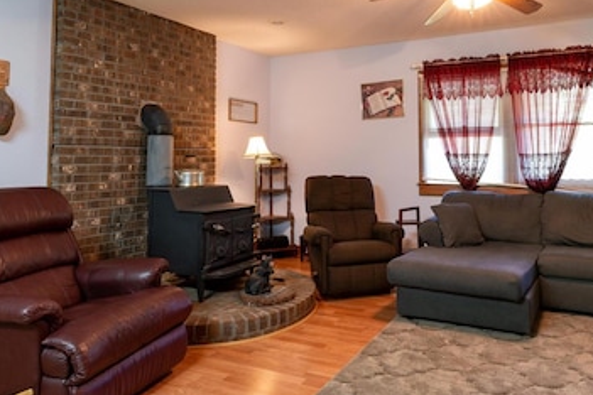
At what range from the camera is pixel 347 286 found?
12.7 feet

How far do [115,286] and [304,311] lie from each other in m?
1.36

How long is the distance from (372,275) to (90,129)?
101 inches

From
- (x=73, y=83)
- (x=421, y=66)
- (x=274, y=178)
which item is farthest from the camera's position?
(x=274, y=178)

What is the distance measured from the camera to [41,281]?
2779 mm

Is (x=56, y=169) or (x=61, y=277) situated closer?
(x=61, y=277)

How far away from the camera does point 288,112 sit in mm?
5519

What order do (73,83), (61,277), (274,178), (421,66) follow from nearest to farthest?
(61,277) < (73,83) < (421,66) < (274,178)

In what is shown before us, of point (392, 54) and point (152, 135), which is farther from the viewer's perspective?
point (392, 54)

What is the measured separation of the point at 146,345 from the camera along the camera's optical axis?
2.54 m

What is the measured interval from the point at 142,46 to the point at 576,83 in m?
3.91

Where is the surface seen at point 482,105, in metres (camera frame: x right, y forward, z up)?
(1.88, 4.19, 0.93)

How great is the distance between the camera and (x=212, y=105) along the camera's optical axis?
4768mm

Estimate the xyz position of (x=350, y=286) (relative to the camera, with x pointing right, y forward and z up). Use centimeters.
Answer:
(48, 389, -72)

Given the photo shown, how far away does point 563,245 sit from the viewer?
11.4 ft

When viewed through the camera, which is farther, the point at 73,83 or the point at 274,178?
the point at 274,178

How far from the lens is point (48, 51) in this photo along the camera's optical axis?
136 inches

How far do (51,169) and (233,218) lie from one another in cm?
135

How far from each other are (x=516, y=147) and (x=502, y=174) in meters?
0.31

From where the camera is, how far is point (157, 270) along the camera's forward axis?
285cm

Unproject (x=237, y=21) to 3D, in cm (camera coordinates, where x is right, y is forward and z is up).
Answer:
(-54, 411, 167)

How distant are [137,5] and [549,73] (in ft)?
12.3

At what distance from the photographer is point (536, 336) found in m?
2.90
